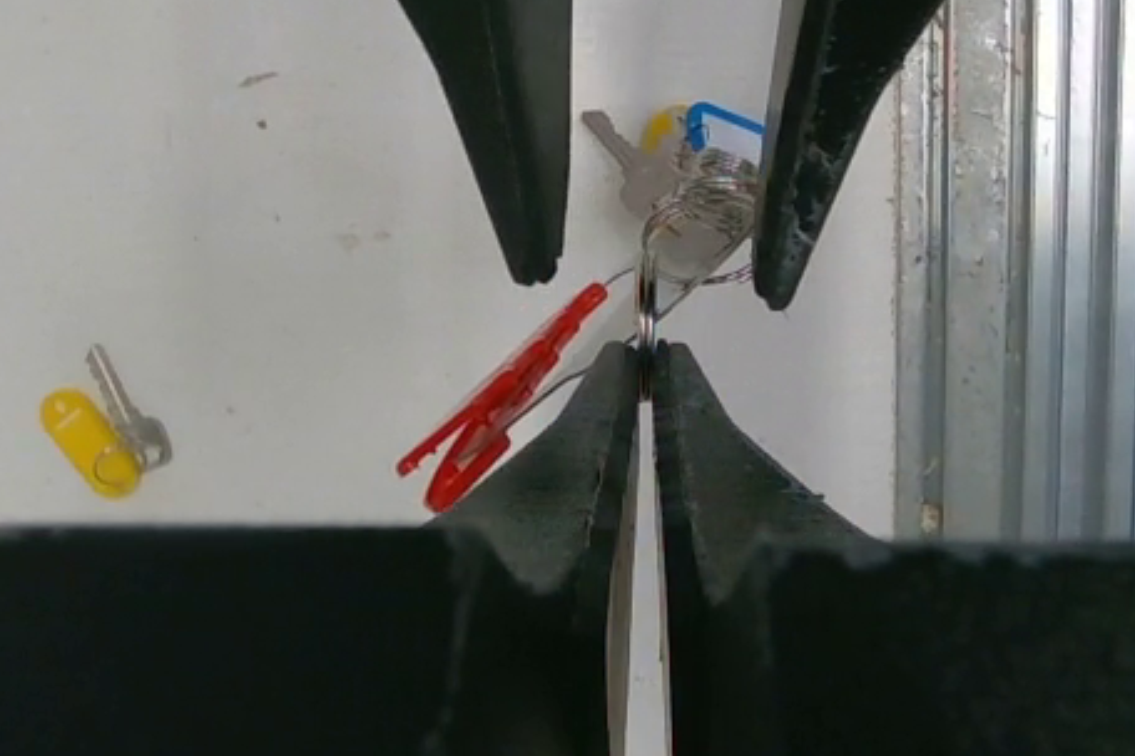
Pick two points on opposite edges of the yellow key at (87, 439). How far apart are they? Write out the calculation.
Physical size ≈ 4.8 cm
Edges: (52, 393), (128, 491)
Size in the image = √((128 - 52)² + (491 - 393)²) = 124 px
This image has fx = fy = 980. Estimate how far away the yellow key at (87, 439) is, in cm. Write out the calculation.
Depth = focal length × physical size / size in the image = 980 × 4.8 / 124 = 37.9 cm
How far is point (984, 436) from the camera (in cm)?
36.3
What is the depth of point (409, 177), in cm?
36.0
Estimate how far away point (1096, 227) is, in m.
0.352
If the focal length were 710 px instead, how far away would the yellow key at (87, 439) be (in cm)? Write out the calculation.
Depth = focal length × physical size / size in the image = 710 × 4.8 / 124 = 27.5 cm
